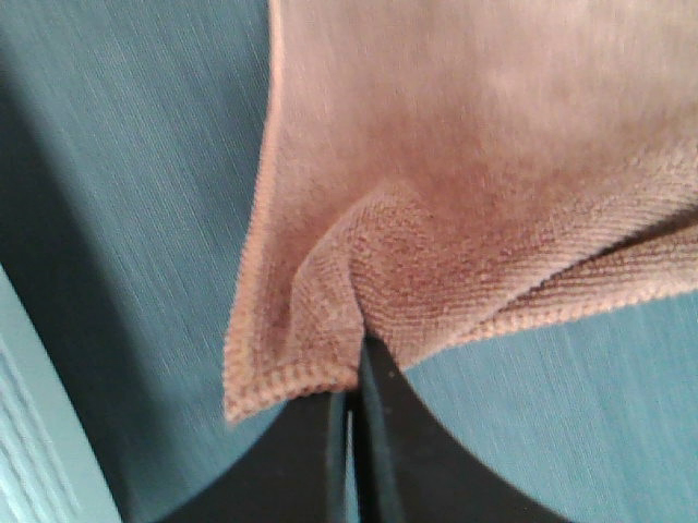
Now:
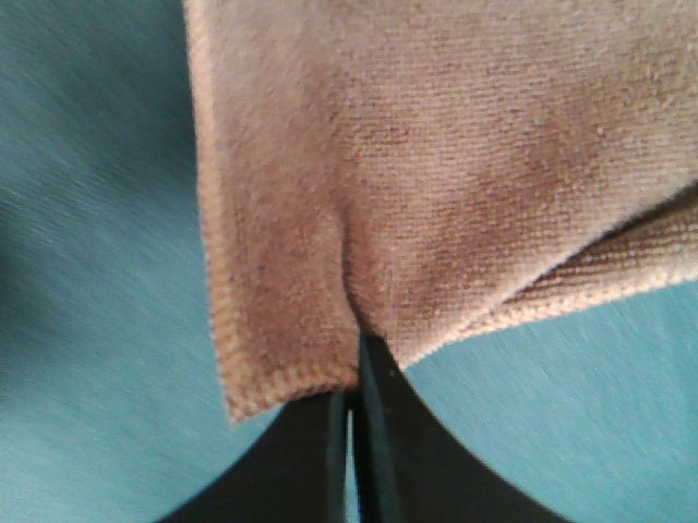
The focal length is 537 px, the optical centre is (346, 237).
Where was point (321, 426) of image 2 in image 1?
on the gripper
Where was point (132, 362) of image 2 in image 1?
hidden
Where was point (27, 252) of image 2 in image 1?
[182, 412]
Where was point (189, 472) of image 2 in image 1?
out of view
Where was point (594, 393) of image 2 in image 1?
out of view
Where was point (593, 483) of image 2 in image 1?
out of view
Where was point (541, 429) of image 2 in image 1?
out of view
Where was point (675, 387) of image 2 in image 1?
out of view
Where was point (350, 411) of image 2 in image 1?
on the gripper
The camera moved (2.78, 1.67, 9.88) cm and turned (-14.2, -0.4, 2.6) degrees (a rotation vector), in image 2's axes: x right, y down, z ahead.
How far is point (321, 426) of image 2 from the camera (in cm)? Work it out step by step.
Match in image 1: it moves with the camera, so can't triangulate
Depth by eye ≈ 8.2 cm
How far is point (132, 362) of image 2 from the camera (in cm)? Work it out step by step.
Match in image 1: hidden, so can't triangulate
Depth by eye ≈ 19.7 cm
